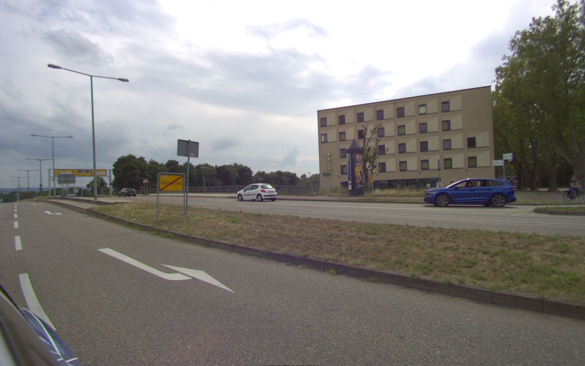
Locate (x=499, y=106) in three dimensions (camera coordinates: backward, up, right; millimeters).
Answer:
(-49720, 11900, 34550)

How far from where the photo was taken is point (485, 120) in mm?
43000

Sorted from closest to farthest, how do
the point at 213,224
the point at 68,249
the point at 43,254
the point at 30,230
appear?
the point at 43,254 → the point at 68,249 → the point at 213,224 → the point at 30,230

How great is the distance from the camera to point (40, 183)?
77.0 meters

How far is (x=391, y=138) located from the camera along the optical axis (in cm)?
4801

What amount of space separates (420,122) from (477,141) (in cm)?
818

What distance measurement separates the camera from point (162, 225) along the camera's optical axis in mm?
10534

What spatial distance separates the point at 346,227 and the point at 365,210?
25.1ft

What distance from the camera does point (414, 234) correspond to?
651cm

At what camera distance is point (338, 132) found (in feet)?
169

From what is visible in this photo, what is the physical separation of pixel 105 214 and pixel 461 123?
46.1 metres

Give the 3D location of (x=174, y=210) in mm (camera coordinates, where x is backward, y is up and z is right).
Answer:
(-13903, -1288, -5214)

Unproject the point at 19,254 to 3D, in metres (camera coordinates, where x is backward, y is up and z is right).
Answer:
(-6.91, -1.59, -6.11)

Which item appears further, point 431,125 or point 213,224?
point 431,125

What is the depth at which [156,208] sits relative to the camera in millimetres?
15533

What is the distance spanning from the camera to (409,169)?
4707 cm

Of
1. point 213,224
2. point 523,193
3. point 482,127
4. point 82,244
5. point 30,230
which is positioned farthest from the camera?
point 482,127

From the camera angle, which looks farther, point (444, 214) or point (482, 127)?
point (482, 127)

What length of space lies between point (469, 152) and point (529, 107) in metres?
8.81

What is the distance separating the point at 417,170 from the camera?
4653 cm

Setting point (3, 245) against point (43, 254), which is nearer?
point (43, 254)

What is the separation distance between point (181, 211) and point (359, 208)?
934cm

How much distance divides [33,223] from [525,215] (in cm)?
2036
